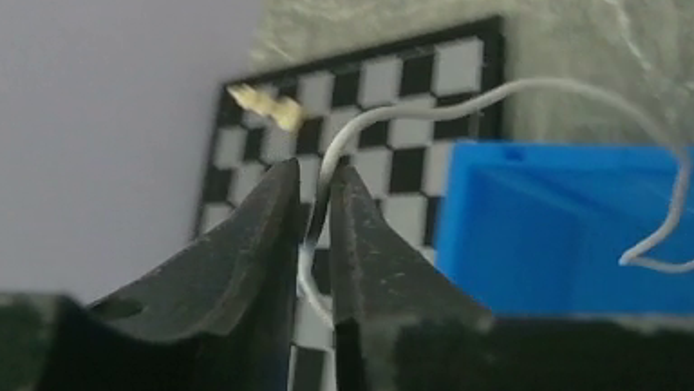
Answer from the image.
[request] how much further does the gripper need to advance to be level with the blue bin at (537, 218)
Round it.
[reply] 0.11 meters
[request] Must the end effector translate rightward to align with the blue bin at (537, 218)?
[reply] yes
